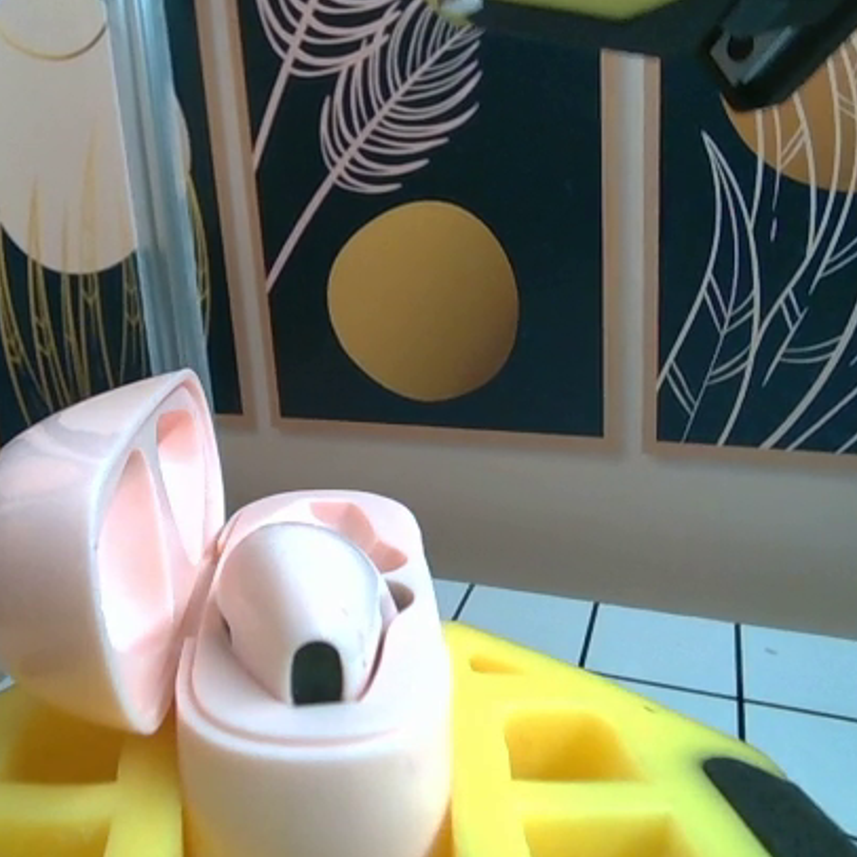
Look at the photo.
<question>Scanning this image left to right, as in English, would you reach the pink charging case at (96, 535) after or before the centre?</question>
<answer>Before</answer>
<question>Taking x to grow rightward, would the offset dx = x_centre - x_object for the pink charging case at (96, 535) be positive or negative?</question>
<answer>Positive</answer>
